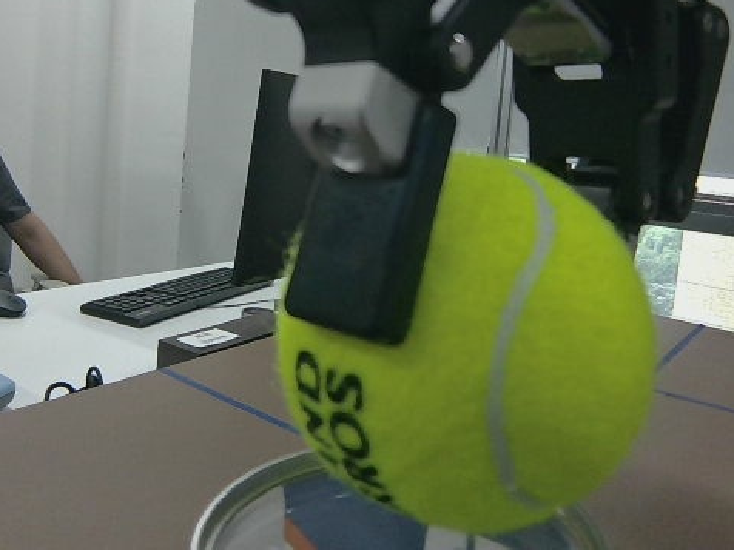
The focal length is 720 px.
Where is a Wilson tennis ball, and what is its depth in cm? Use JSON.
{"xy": [477, 425], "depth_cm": 10.5}
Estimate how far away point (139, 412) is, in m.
0.67
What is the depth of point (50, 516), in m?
0.49
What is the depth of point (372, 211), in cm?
10.8
